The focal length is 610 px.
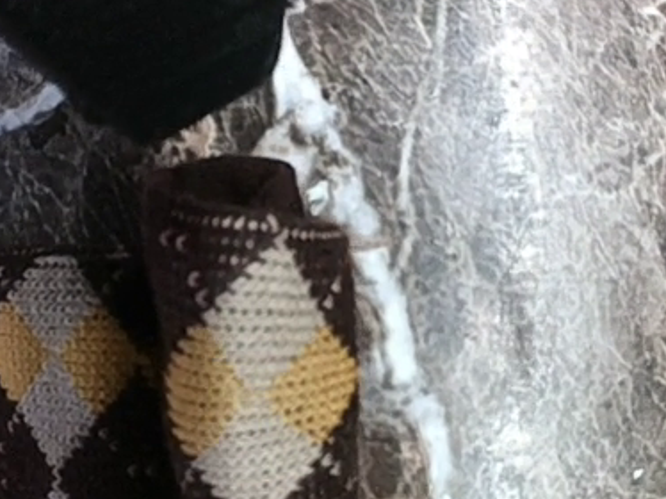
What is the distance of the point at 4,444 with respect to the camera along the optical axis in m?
0.09

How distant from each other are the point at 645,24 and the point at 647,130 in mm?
22

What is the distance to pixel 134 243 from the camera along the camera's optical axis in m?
0.10

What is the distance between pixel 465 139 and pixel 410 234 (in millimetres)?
20

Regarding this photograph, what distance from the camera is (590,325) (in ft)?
0.35

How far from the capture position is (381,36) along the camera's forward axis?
0.10m

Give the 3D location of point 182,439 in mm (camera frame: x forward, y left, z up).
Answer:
(70, 18, -23)

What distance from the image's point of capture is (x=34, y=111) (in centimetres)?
10.3

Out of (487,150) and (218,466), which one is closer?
(218,466)

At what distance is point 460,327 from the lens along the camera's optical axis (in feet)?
0.34

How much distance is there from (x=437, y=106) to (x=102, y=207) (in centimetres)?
6.2

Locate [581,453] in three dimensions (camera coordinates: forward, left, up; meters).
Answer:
(0.105, -0.048, -0.038)

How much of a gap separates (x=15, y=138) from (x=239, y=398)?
7.1 cm

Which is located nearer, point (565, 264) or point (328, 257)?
point (328, 257)

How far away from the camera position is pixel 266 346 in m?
0.07

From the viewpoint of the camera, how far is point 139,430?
9.3 centimetres

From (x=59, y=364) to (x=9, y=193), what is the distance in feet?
0.11

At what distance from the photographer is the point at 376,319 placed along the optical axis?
10.4cm

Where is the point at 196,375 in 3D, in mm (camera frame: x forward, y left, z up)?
(69, 16, -15)
